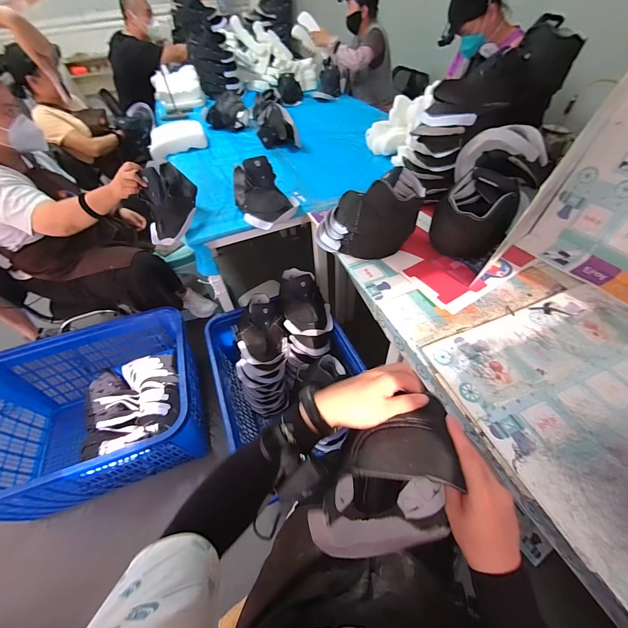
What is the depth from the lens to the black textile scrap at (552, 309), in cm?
68.2
